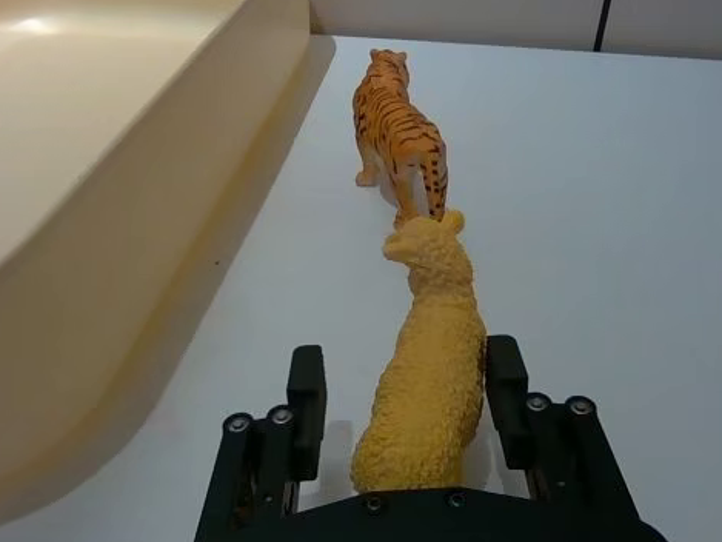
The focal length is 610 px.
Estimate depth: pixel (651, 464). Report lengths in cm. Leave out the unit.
19.7
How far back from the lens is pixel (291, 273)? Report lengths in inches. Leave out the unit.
10.1
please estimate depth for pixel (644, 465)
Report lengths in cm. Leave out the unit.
19.6
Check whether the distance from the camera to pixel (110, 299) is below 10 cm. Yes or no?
No.
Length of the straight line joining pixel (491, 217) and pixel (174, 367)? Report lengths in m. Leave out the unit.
0.152
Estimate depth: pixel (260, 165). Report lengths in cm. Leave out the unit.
30.7
